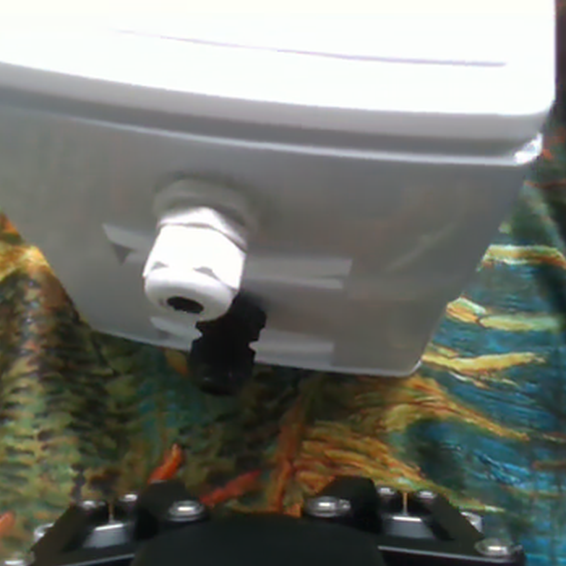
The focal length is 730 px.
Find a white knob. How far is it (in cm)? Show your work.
Pixel: (197, 257)
Opposite edges: (180, 315), (213, 209)
Size in pixels = √((213 − 180)² + (315 − 209)²) = 111 px
Real size ≈ 3.2 cm
Distance = focal length × real size / size in pixels = 730 × 3.2 / 111 = 21.0 cm
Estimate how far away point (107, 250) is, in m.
0.27
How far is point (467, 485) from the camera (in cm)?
33.2
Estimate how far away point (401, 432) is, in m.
0.34
